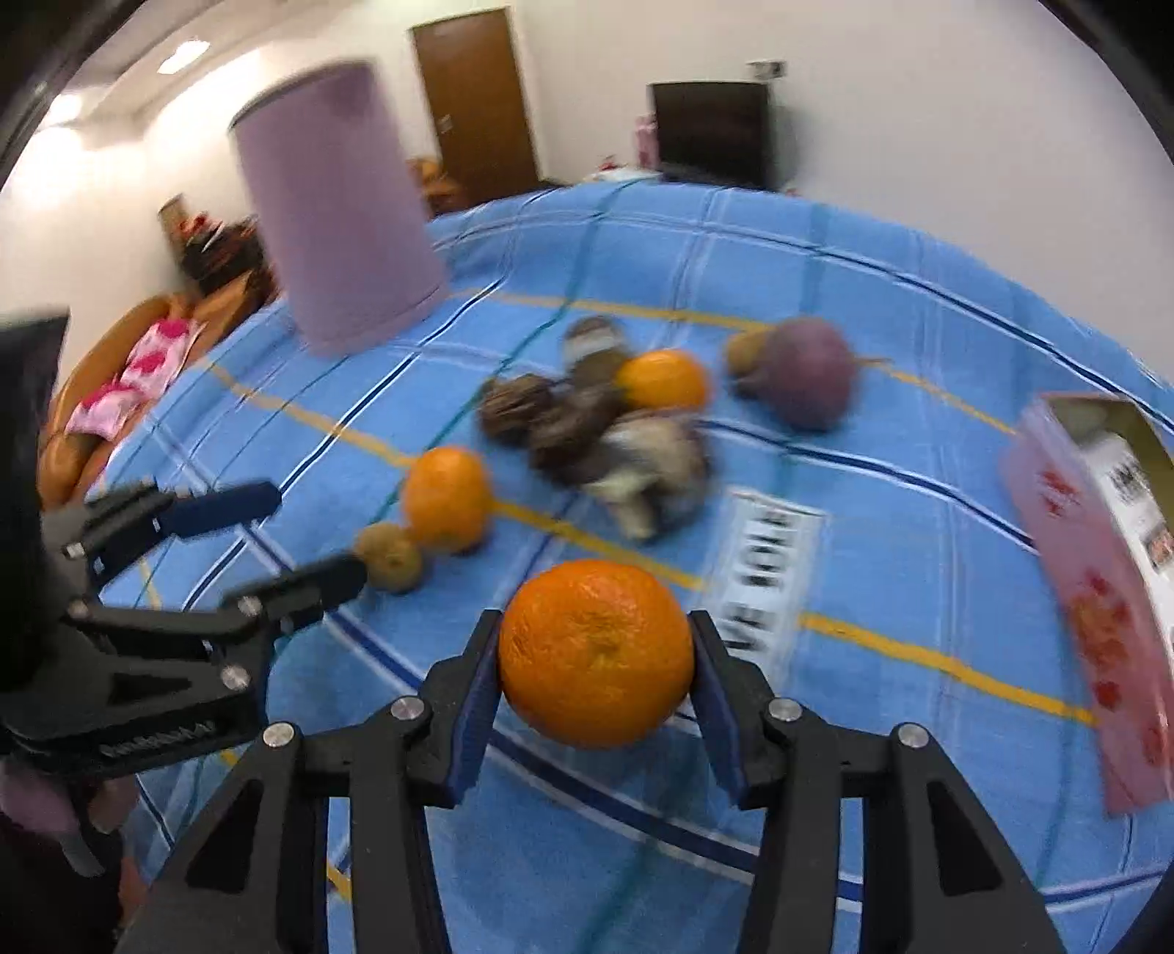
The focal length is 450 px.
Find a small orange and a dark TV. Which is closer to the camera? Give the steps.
Small orange: at (593, 641), depth ≈ 9.1 cm
Dark TV: at (711, 127), depth ≈ 125.6 cm
Compare the depths: 9.1 < 125.6
Closer: small orange
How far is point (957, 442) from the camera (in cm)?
17.2
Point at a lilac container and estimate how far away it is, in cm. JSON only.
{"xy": [336, 194], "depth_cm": 21.4}
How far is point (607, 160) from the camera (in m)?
1.947
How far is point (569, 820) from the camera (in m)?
0.107
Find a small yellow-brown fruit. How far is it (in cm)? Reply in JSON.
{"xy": [393, 561], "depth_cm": 15.6}
